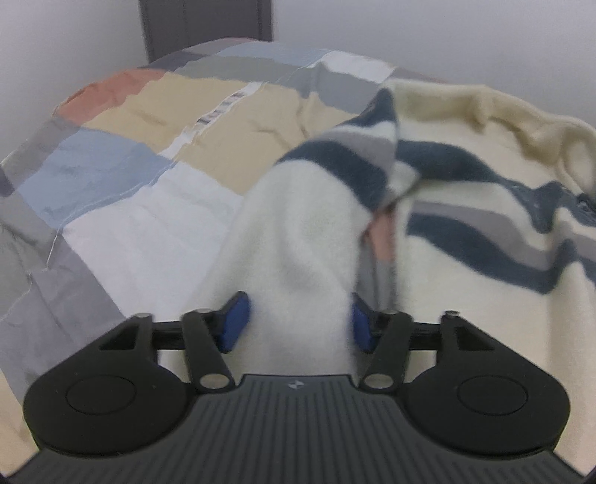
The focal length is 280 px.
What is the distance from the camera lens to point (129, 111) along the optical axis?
1.348ft

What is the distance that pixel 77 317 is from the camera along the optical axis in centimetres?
17.3

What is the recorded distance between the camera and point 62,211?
0.25m

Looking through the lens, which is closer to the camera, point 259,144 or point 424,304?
point 424,304

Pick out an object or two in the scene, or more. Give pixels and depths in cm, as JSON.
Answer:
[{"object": "large cream fleece sweater", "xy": [466, 186], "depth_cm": 22.9}, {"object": "patchwork bed cover", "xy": [149, 156], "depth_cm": 31.9}]

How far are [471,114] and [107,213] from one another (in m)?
0.54

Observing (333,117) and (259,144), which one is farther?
(333,117)

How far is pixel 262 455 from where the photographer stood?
39 mm

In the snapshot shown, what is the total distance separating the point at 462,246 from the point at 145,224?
285 millimetres

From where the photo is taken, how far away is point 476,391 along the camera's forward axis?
0.161 feet

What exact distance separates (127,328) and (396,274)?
0.545ft

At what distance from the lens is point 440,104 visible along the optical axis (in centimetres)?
35.6

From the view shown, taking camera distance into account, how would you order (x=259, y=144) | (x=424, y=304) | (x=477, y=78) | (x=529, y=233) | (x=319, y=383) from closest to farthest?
(x=319, y=383)
(x=424, y=304)
(x=529, y=233)
(x=259, y=144)
(x=477, y=78)

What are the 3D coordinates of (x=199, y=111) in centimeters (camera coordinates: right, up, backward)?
(-16.3, 20.7, -40.8)

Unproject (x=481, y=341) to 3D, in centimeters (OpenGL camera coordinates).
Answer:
(6.1, -3.5, -7.4)

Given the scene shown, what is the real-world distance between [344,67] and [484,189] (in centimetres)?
48.1

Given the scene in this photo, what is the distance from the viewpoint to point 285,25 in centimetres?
101.2

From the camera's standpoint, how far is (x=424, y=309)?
0.17m
